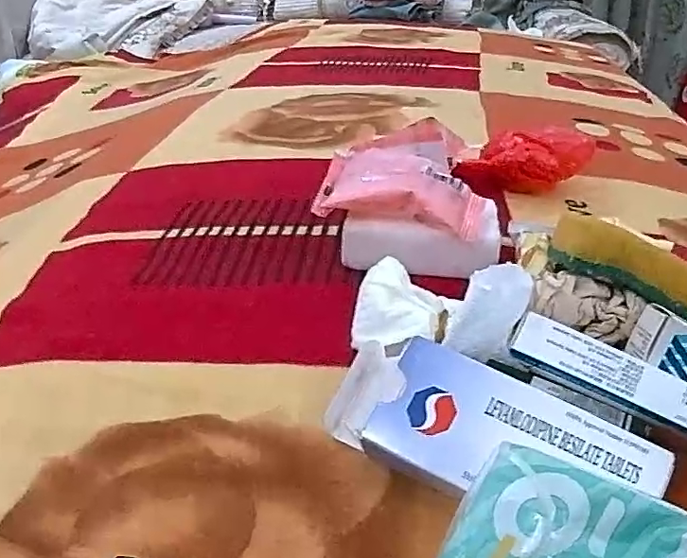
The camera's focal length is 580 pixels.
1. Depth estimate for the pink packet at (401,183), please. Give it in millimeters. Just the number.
315
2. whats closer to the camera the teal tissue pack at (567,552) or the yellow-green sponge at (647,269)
teal tissue pack
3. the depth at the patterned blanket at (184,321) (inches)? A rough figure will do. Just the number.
12
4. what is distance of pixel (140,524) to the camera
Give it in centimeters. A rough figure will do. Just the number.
20
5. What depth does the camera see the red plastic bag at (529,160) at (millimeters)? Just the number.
414
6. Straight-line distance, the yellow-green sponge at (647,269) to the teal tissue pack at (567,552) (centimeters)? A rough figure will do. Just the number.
16
